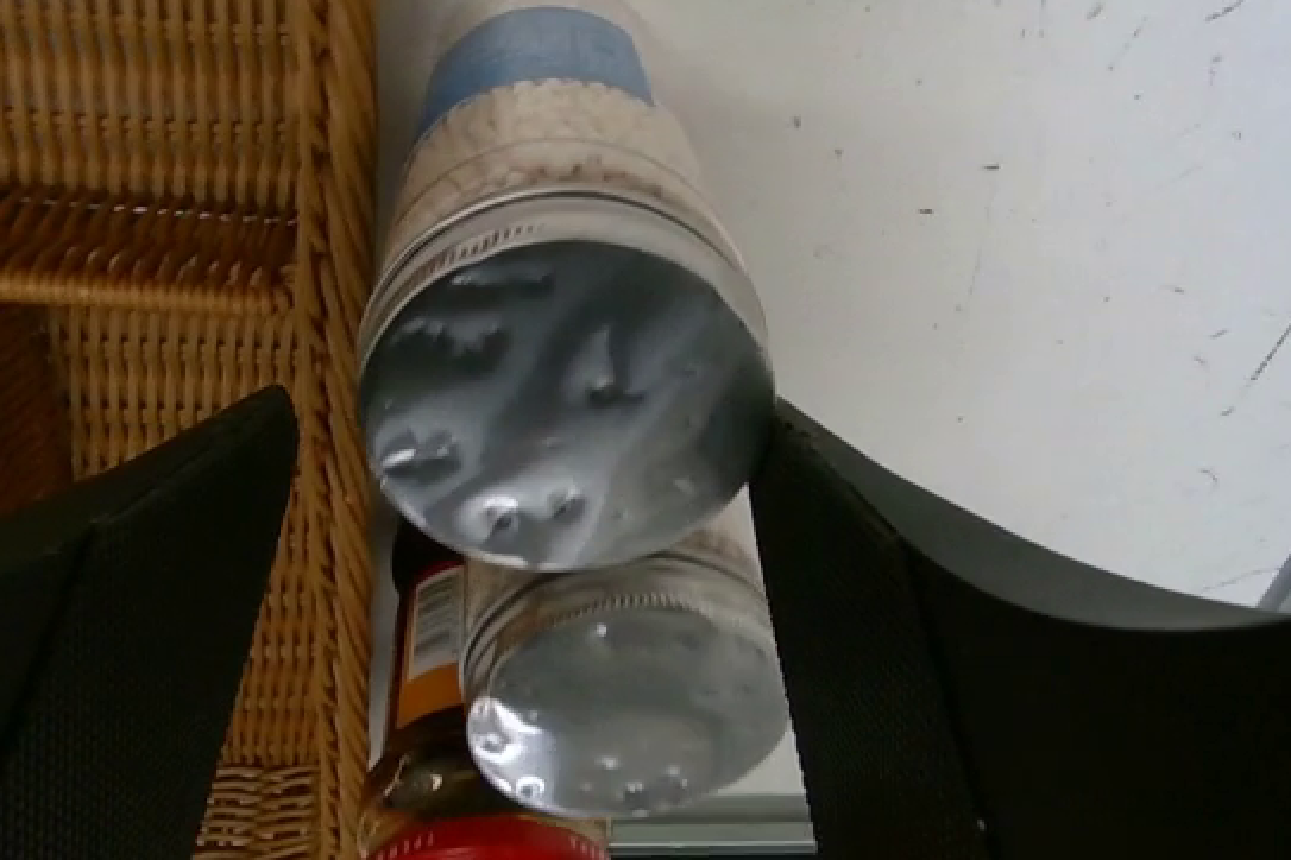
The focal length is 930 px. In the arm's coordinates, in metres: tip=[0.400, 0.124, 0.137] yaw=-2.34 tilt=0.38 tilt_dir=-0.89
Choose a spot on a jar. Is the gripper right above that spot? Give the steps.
Jar: at (569, 378)
Spot straight below the gripper: (517, 411)
Gap right in the image ≈ 0.007 m
Gap up in the image ≈ 0.020 m
Image right, in the arm's axes = (cos(yaw), sin(yaw)) = (cos(-2.34), sin(-2.34)) = (-0.696, -0.718)
Image up, in the arm's axes = (-sin(yaw), cos(yaw)) = (0.718, -0.696)
Move = gap right * image right + gap up * image up = 0.007 * (-0.696, -0.718) + 0.020 * (0.718, -0.696) = (0.009, -0.019) m
Goal = tip + move = (0.400, 0.124) + (0.009, -0.019) = (0.409, 0.105) m
Distance to move = sqrt(0.009^2 + (-0.019)^2) = 0.021 m
Lined up (within 0.02 m)? 0.021 >= 0.02, so no
